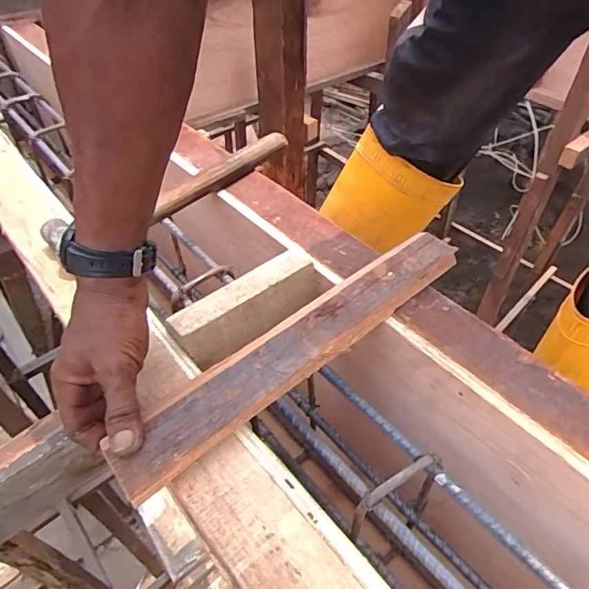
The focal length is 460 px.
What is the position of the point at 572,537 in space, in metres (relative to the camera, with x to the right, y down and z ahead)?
(0.216, 0.189, 0.357)

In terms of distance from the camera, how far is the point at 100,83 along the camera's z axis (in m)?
0.263

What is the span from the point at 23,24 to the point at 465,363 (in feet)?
3.873

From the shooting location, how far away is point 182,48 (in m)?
0.271

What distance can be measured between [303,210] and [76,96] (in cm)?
29.5

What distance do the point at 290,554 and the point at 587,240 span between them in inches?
101.15

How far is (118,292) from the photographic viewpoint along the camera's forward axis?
0.320m

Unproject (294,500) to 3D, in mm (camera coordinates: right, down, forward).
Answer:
(0, 141, 315)

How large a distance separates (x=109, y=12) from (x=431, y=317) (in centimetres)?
33.1

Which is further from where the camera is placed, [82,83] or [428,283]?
[428,283]

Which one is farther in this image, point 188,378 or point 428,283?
point 428,283

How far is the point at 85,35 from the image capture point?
24.5 centimetres

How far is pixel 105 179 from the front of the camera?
0.287 metres

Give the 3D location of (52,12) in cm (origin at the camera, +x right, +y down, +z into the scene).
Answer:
(-12.6, -14.7, 23.9)

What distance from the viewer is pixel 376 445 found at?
0.569 metres

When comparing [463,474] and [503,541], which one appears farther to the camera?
[463,474]

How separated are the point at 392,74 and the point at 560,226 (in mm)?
2064

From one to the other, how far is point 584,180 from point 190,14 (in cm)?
235.7

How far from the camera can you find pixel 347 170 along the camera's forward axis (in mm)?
672

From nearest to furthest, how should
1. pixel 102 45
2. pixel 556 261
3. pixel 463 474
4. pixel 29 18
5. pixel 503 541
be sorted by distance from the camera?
pixel 102 45 < pixel 503 541 < pixel 463 474 < pixel 29 18 < pixel 556 261

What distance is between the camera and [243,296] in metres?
0.428

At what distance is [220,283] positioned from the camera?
53.9cm

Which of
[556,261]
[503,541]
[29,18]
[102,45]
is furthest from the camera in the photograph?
[556,261]
